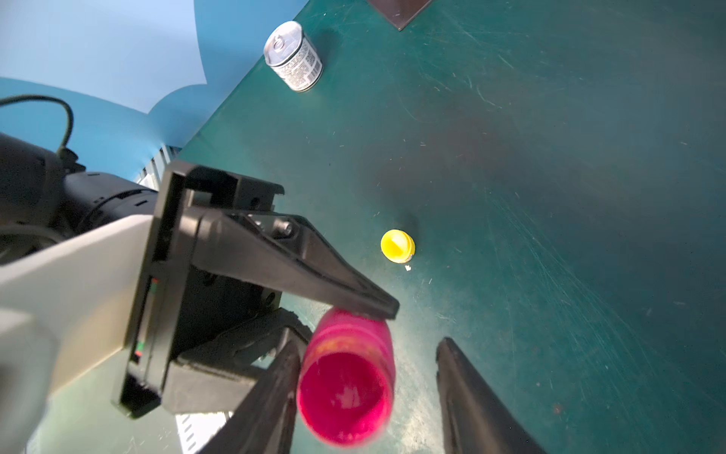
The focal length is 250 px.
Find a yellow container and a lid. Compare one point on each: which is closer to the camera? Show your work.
Yellow container: at (397, 243), depth ≈ 27.9 cm
Lid: at (286, 38), depth ≈ 40.9 cm
Depths: 27.9 < 40.9
Closer: yellow container
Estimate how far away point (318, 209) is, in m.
0.369
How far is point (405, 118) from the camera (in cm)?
35.0
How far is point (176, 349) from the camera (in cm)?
10.6
